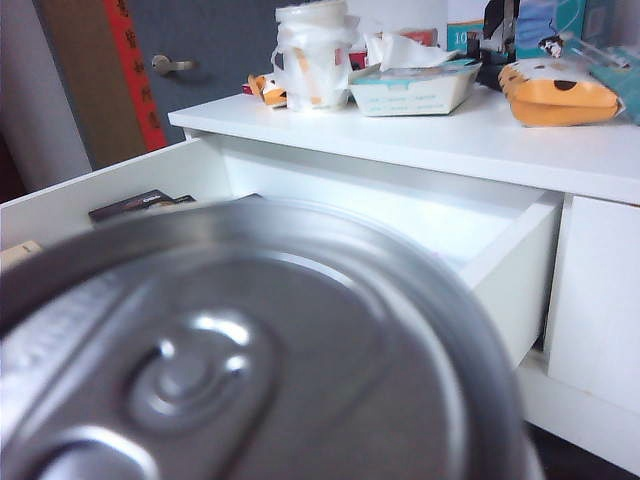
distance from camera to pixel 400,220? Approx. 517 millimetres
how about pixel 309,141, is it farther than 720 millimetres from the camera
Return a boolean. False
Which one's nearer, pixel 469,128 or pixel 531,219? Pixel 531,219
